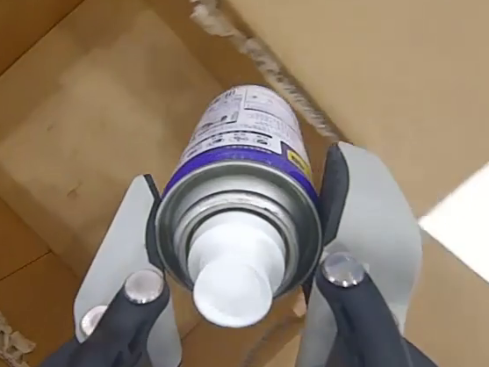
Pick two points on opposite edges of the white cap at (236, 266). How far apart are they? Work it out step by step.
Real size: about 2.4 cm
Edge pixels: (236, 211), (236, 327)
Size in the image = 327 - 211 = 116 px
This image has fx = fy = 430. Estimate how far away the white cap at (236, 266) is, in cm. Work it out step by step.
Depth = focal length * real size / size in the image = 430 * 2.4 / 116 = 8.9 cm
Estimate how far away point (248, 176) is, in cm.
10.2
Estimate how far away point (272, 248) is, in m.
0.09
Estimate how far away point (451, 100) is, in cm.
24.8
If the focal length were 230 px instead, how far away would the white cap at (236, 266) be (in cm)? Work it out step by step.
Depth = focal length * real size / size in the image = 230 * 2.4 / 116 = 4.8 cm
